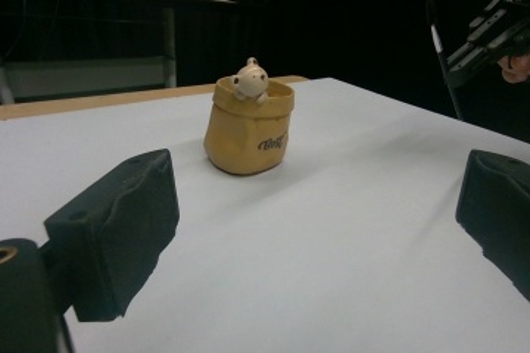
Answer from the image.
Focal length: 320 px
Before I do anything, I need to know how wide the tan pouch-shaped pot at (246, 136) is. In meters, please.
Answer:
0.074
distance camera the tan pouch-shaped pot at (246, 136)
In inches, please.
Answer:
11.5
